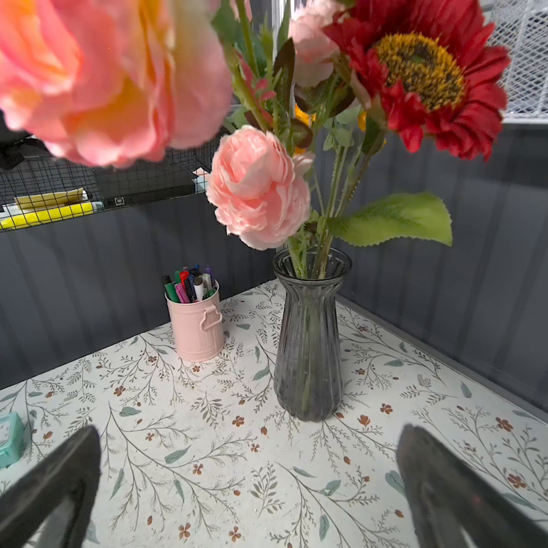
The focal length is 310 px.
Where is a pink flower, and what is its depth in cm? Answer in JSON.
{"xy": [256, 189], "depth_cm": 19.4}
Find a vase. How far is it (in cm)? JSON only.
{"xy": [308, 387], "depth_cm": 40.9}
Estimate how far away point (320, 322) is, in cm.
37.8
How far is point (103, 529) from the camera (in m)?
0.334
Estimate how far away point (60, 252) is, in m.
0.556
